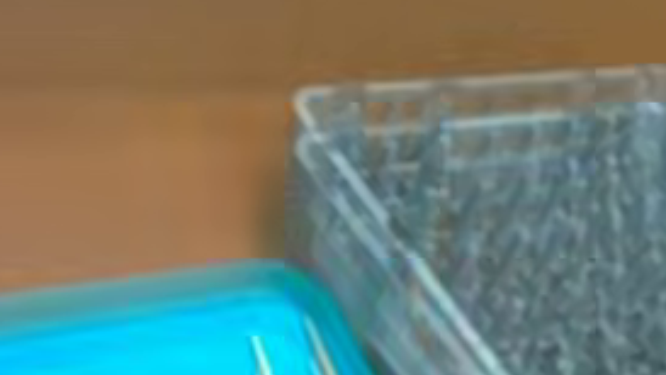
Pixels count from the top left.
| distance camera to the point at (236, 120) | 714 mm |
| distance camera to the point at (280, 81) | 755 mm |
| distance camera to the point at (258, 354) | 522 mm |
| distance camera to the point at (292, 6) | 701 mm |
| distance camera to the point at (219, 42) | 700 mm |
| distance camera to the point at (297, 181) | 580 mm |
